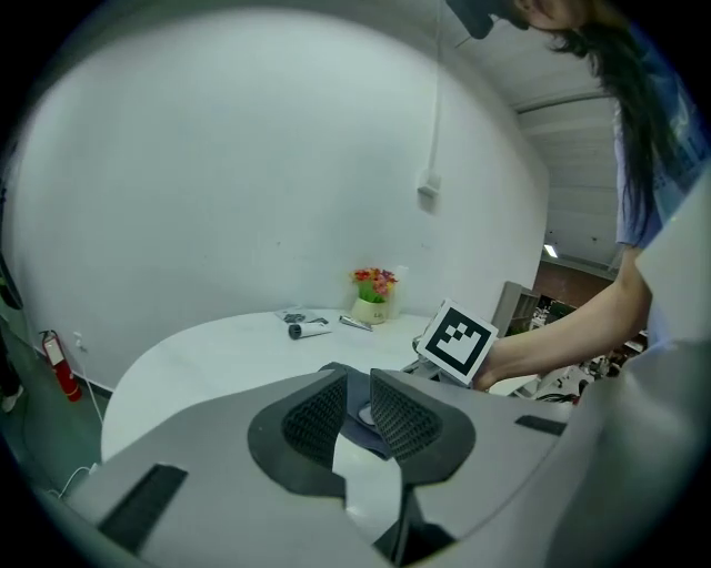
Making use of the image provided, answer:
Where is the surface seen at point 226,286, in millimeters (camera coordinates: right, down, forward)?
(-445, 0, 483)

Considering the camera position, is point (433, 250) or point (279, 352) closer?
point (279, 352)

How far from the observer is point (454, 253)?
2.586ft

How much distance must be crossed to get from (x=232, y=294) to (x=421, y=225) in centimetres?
78.3

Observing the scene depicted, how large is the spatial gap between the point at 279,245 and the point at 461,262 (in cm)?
87.9

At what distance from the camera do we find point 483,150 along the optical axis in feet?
2.220

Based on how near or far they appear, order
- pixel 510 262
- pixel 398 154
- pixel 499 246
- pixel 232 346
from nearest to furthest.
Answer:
pixel 232 346 < pixel 398 154 < pixel 499 246 < pixel 510 262

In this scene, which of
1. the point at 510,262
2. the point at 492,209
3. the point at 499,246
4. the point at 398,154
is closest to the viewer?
the point at 398,154

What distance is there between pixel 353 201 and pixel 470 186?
668 mm

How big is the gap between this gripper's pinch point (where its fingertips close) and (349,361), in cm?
29.3

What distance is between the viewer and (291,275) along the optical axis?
555mm

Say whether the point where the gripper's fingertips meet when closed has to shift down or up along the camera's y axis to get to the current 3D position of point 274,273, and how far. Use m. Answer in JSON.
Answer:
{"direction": "up", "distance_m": 0.099}

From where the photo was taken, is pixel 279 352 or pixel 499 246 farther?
pixel 499 246

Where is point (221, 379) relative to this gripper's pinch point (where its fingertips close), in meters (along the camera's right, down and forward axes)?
(-0.251, 0.114, 0.118)

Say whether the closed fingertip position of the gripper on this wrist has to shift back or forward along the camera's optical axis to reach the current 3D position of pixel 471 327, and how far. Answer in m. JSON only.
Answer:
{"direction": "forward", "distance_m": 0.037}

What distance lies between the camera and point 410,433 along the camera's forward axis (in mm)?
65

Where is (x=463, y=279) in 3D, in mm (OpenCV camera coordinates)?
(609, -45, 867)

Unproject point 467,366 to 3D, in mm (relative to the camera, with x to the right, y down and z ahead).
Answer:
(108, 79, 139)

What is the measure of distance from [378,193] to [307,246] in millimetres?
328

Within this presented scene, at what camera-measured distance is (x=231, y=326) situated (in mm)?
379

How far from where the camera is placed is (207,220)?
408mm

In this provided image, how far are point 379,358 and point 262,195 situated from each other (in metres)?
0.594

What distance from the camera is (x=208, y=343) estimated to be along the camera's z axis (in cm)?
29.6

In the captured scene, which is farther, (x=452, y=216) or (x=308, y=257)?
(x=452, y=216)

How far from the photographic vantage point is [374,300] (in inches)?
22.56

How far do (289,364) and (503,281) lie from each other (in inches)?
59.29

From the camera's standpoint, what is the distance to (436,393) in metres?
0.073
